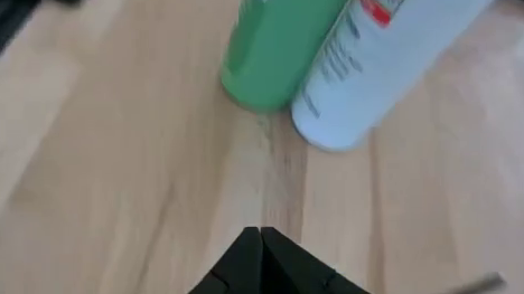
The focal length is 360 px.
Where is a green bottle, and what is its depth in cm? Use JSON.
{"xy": [291, 6], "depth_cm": 16.6}
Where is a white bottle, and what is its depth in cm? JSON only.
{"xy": [408, 13], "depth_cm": 14.1}
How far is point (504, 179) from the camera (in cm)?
24.6
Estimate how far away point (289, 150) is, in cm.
21.2
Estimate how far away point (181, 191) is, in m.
0.181
